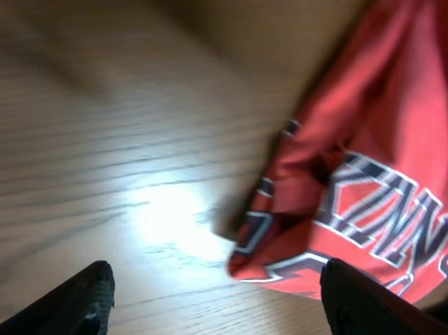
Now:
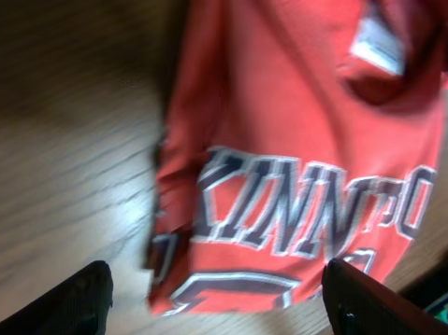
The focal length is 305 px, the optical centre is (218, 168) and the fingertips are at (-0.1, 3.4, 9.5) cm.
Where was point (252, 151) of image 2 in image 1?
[389, 165]
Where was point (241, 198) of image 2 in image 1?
[365, 201]
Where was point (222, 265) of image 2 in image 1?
[329, 251]
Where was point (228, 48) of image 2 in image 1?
[395, 76]
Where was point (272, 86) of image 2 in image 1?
[425, 119]
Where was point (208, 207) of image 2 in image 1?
[335, 200]
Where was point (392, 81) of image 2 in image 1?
out of view
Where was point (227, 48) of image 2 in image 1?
[393, 75]
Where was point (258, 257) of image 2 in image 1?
[358, 253]
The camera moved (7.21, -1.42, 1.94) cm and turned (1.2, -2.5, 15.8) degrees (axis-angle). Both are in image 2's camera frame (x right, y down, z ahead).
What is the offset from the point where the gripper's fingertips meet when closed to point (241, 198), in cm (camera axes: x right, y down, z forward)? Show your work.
In image 1: (365, 201)
Lens distortion: small
Without the rotation = (365, 201) rotated by (-1.2, 2.5, -15.8) degrees = (386, 164)
Parallax in x = 386 - 241 = 145 px
Pixels from centre = 386 - 218 = 168 px
Depth = (focal length · move right - pixels from centre · move ahead) / parallax = (305 · 7.21 - 168 · 1.94) / 145 = (2199.05 - 325.92) / 145 = 1873.13 / 145 = 12.9 cm
Right of the camera = (x - centre x) · depth / focal length = (241 - 218) · 12.9 / 305 = 1.0 cm
Down from the camera = (y - centre y) · depth / focal length = (198 - 168) · 12.9 / 305 = 1.3 cm
Offset = (right, down, depth) - fingertips = (1.0, 1.3, 12.9) - (-0.1, 3.4, 9.5) = (1.1, -2.1, 3.4) cm
If I closed now, would that point be between the fingertips? no
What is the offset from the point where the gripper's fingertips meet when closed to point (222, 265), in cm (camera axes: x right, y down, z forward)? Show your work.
In image 1: (329, 251)
Lens distortion: small
Without the rotation = (329, 251) rotated by (-1.2, 2.5, -15.8) degrees = (365, 223)
Parallax in x = 365 - 222 = 143 px
Pixels from centre = 365 - 218 = 147 px
Depth = (focal length · move right - pixels from centre · move ahead) / parallax = (305 · 7.21 - 147 · 1.94) / 143 = (2199.05 - 285.18) / 143 = 1913.87 / 143 = 13.4 cm
Right of the camera = (x - centre x) · depth / focal length = (222 - 218) · 13.4 / 305 = 0.2 cm
Down from the camera = (y - centre y) · depth / focal length = (265 - 168) · 13.4 / 305 = 4.3 cm
Offset = (right, down, depth) - fingertips = (0.2, 4.3, 13.4) - (-0.1, 3.4, 9.5) = (0.3, 0.9, 3.9) cm
If I closed now, would that point be between the fingertips? no
